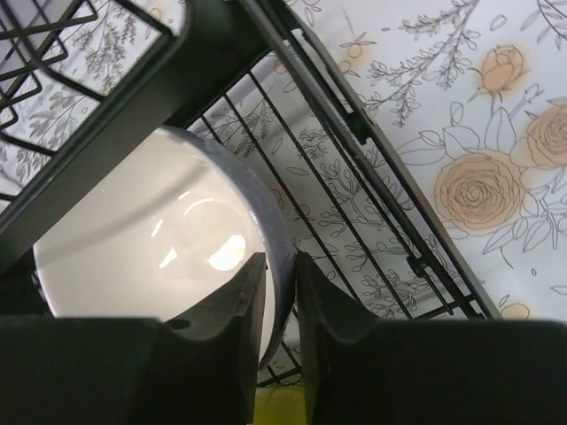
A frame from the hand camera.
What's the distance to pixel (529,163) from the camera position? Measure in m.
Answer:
0.16 m.
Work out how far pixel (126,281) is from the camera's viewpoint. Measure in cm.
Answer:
17 cm.
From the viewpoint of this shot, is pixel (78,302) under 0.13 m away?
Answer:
No.
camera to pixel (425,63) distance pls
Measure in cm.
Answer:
17 cm.
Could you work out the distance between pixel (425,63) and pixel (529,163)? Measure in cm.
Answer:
7 cm.
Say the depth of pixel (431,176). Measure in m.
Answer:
0.17 m.
